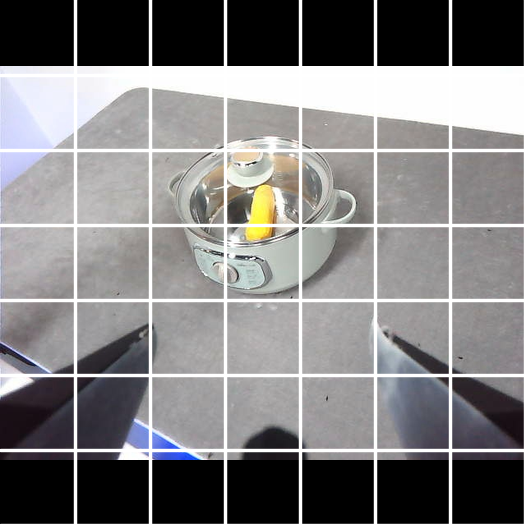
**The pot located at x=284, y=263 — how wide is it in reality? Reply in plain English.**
Somewhere near 23.0 cm.

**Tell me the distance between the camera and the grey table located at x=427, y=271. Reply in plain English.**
Around 58.1 cm.

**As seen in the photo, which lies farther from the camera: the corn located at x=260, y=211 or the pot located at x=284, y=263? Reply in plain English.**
It's the corn.

